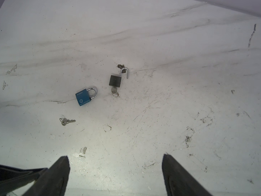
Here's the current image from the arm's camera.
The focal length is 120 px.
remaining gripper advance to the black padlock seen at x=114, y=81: 26.6 centimeters.
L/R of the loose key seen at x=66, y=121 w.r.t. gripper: Left.
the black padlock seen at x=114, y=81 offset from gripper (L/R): 0.6 centimeters right.
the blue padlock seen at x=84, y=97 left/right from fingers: 8.2 centimeters left.
